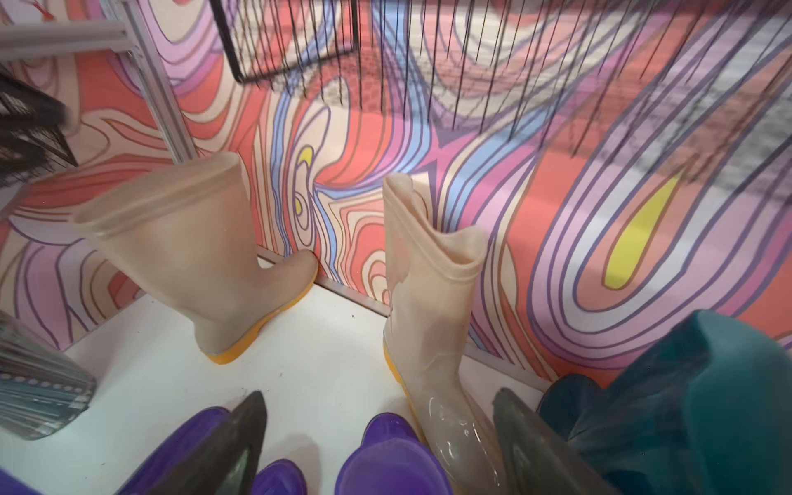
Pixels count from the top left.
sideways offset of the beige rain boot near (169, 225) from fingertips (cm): left: 23.0
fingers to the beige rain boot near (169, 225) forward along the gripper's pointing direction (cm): 21.0
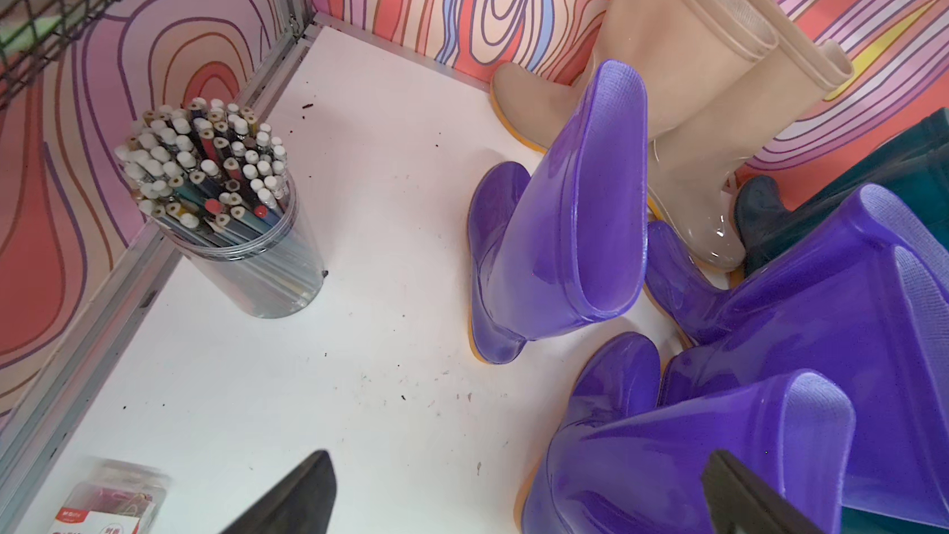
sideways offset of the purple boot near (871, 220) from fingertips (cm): right: 27.2
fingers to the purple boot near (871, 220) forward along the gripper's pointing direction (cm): 21.0
